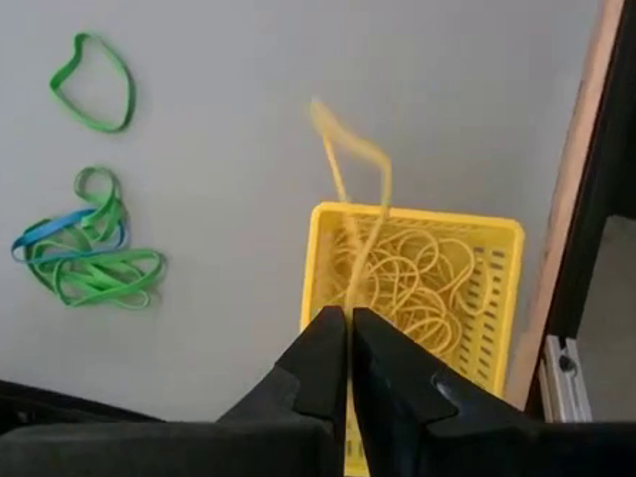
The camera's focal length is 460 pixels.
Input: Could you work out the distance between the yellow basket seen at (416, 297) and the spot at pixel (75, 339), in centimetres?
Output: Approximately 23.6 cm.
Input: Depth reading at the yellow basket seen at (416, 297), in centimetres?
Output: Approximately 29.6 cm.
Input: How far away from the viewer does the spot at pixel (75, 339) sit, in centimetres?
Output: Approximately 31.5 cm.
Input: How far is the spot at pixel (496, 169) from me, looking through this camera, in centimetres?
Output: Approximately 30.5 cm.
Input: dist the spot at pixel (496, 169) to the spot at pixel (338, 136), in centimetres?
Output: Approximately 10.5 cm.
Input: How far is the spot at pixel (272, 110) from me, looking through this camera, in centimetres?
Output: Approximately 30.3 cm.
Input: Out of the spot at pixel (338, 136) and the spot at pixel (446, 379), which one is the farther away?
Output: The spot at pixel (338, 136).
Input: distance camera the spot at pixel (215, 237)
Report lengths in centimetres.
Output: Approximately 31.0 cm.
